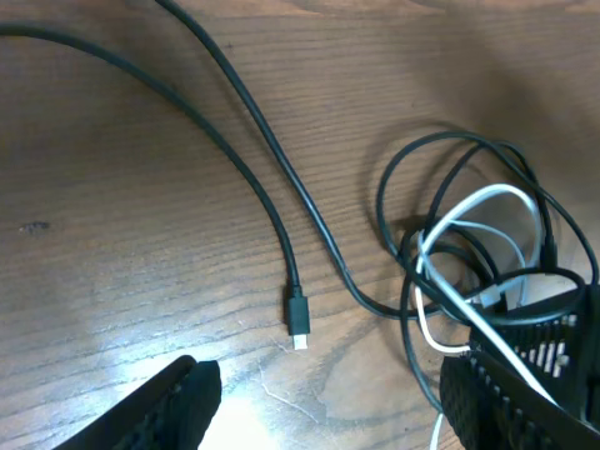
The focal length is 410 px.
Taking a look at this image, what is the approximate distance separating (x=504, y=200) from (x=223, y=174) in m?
0.208

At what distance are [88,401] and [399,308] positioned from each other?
0.174m

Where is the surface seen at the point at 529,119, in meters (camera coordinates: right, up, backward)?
(0.182, 0.084, -0.308)

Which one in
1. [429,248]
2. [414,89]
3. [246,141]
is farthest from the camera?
[414,89]

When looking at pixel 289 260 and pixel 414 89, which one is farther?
pixel 414 89

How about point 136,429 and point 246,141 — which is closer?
point 136,429

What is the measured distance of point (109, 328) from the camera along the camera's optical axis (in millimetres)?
195

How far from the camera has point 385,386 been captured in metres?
0.248

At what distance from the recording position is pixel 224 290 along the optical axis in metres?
0.215

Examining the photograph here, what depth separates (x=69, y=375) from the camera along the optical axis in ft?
0.617

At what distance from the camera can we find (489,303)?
265mm

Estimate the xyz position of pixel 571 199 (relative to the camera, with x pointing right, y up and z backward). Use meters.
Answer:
(0.228, 0.022, -0.324)

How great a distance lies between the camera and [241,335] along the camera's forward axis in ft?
0.713

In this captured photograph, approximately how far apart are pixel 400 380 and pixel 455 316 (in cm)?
5.6

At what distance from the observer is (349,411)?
23.8 centimetres

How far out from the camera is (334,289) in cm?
23.9

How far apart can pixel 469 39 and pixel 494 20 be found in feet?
0.111

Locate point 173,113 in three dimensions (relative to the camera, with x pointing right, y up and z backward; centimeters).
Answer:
(-6.4, 5.7, -21.0)

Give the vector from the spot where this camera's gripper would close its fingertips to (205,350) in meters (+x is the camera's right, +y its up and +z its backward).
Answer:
(-0.054, -0.030, -0.115)

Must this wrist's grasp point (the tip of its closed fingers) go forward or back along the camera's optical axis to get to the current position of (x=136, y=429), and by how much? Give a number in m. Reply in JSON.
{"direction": "back", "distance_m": 0.032}

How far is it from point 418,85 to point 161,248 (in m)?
0.192

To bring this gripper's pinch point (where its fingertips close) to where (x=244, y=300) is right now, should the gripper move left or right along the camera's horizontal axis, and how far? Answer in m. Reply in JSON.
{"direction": "left", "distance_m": 0.035}

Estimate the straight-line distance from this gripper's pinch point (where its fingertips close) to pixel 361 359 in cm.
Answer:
15.9

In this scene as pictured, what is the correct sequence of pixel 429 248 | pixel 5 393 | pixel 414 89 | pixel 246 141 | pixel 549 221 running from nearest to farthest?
pixel 5 393
pixel 246 141
pixel 429 248
pixel 414 89
pixel 549 221

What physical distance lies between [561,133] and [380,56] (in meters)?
0.181

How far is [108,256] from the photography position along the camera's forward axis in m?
0.196
